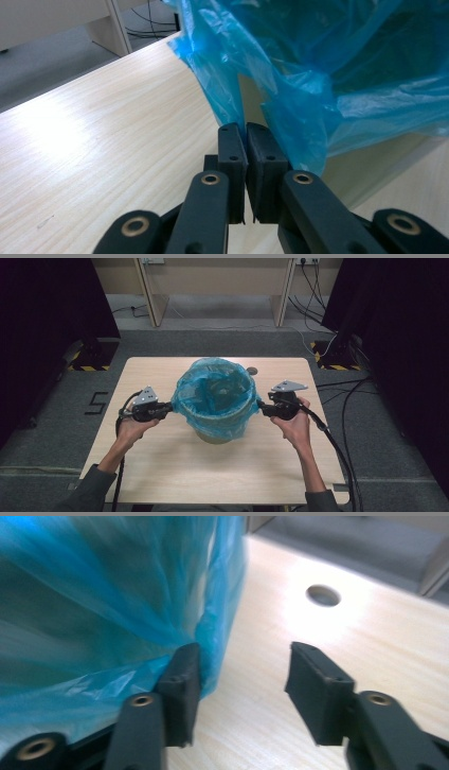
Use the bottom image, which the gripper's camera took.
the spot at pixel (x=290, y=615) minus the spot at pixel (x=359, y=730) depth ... 248 mm
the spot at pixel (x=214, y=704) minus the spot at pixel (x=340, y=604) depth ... -97 mm
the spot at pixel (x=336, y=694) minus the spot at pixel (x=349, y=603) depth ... -261 mm
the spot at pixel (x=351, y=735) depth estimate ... 71 mm
